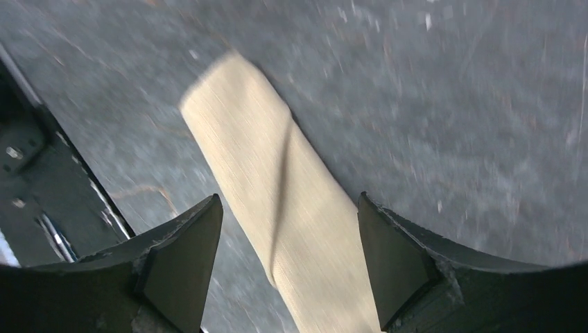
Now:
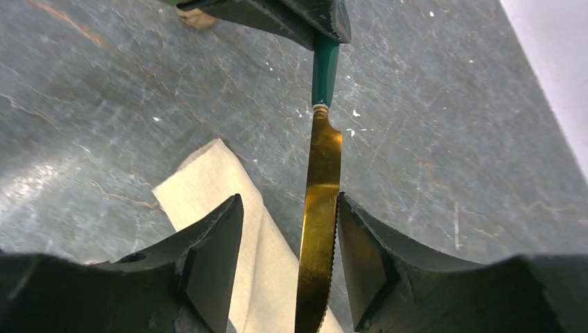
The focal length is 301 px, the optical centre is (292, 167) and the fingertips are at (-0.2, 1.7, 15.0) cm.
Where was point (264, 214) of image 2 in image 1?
[292, 130]
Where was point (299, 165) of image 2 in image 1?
[347, 77]
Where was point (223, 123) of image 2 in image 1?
[254, 45]
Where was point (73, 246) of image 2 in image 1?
[134, 173]
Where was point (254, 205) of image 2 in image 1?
[277, 120]
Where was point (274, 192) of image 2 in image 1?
[314, 112]
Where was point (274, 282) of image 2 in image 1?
[313, 219]
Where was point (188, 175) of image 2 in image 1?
[205, 93]
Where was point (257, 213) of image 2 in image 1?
[280, 128]
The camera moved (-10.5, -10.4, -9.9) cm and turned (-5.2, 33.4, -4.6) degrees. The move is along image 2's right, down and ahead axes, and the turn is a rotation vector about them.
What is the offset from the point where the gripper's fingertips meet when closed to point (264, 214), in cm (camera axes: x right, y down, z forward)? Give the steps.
In image 1: (292, 130)
Lens distortion: small
Corrected for the turn = (292, 130) rotated by (5.2, -33.4, 4.6) degrees = (97, 83)
Shift in x = 97 - 264 = -167 px
Pixels from centre = 97 - 292 = -195 px
Depth = (focal length * move right - pixels from centre * move ahead) / shift = (301 * (-10.5) - (-195) * (-9.9)) / (-167) = (-3160.5 - 1930.5) / (-167) = -5091 / (-167) = 30.5 cm
Right of the camera = (x - centre x) * depth / focal length = (264 - 292) * 30.5 / 301 = -2.8 cm
Down from the camera = (y - centre y) * depth / focal length = (214 - 167) * 30.5 / 301 = 4.8 cm
Offset = (right, down, depth) - fingertips = (-2.8, 4.8, 30.5) - (-0.2, 1.7, 15.0) = (-2.6, 3.1, 15.5) cm
Would the fingertips close on that exact spot? no
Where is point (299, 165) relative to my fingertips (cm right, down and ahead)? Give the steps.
In image 1: (347, 77)
Lens distortion: small
Corrected for the turn = (347, 77) rotated by (5.2, -33.4, 4.6) degrees = (172, 36)
Shift in y = 36 - 165 = -129 px
Pixels from centre = 36 - 167 = -131 px
Depth = (focal length * move down - pixels from centre * move ahead) / shift = (301 * (-10.4) - (-131) * (-9.9)) / (-129) = (-3130.4 - 1296.9) / (-129) = -4427.3 / (-129) = 34.3 cm
Right of the camera = (x - centre x) * depth / focal length = (299 - 292) * 34.3 / 301 = 0.8 cm
Down from the camera = (y - centre y) * depth / focal length = (165 - 167) * 34.3 / 301 = -0.2 cm
Offset = (right, down, depth) - fingertips = (0.8, -0.2, 34.3) - (-0.2, 1.7, 15.0) = (1.0, -1.9, 19.3) cm
Would the fingertips close on that exact spot? no
